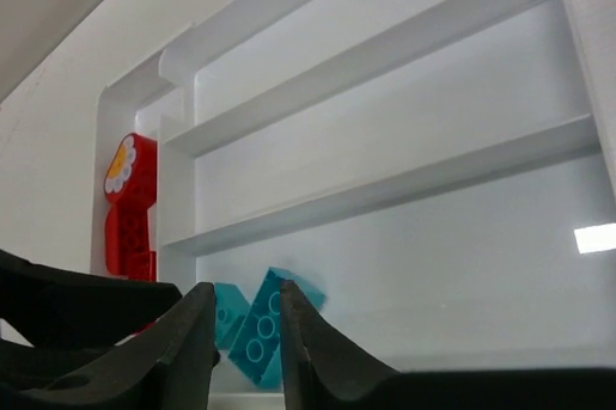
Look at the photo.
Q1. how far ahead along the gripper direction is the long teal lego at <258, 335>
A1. The long teal lego at <258, 335>: 5.1 centimetres.

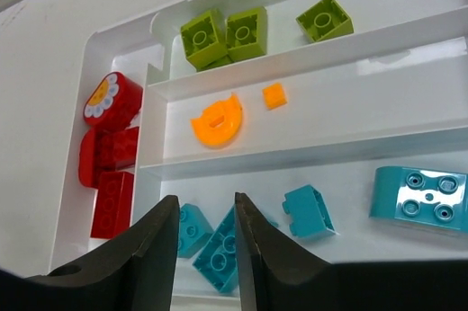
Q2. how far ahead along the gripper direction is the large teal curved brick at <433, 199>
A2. The large teal curved brick at <433, 199>: 2.4 centimetres.

